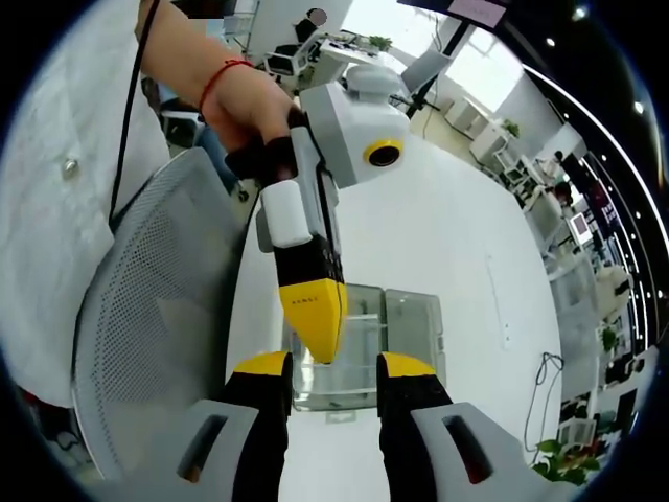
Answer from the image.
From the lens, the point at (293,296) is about 4.2 inches away.
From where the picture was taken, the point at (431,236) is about 17.6 inches away.
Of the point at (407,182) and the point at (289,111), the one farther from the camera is the point at (407,182).
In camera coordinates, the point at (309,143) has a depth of 4.6 inches.
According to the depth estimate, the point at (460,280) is 16.5 inches from the camera.
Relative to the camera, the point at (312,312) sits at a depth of 4.2 inches.
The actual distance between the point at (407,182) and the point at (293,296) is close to 19.5 inches.
